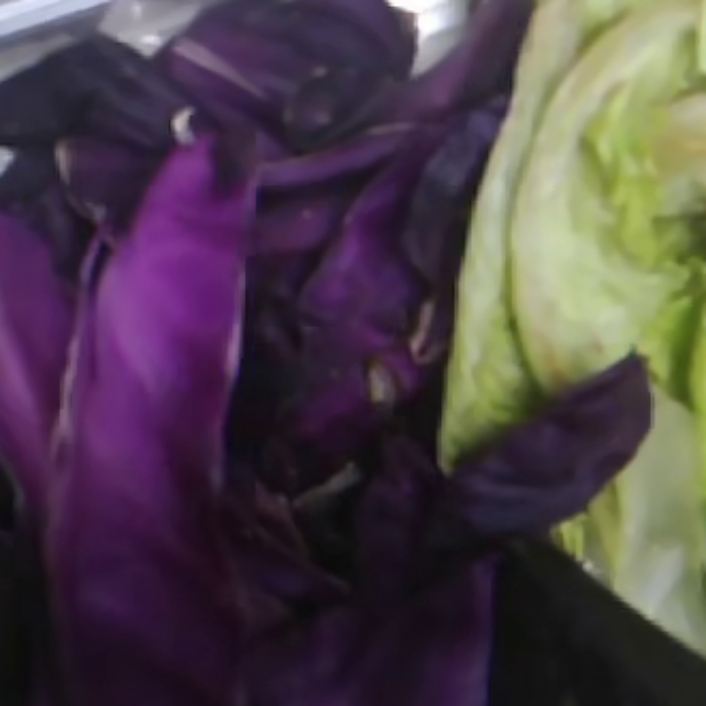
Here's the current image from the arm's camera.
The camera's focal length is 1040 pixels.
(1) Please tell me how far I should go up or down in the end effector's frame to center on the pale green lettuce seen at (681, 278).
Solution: It's 1.3 inches up in the gripper's frame.
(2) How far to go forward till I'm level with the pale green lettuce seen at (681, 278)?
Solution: 1.1 inches.
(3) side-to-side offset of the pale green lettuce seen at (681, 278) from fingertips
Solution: Looks like 2.2 inches to the right.
